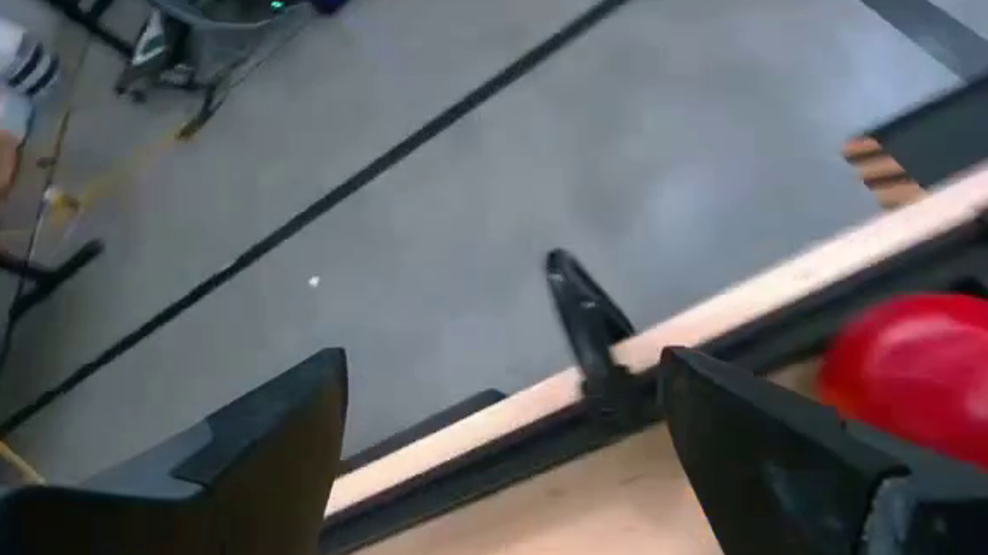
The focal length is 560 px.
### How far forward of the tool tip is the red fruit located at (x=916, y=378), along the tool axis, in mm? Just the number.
57

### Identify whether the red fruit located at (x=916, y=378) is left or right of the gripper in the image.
right

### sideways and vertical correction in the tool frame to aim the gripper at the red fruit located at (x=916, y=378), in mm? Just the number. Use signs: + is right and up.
[133, -36]

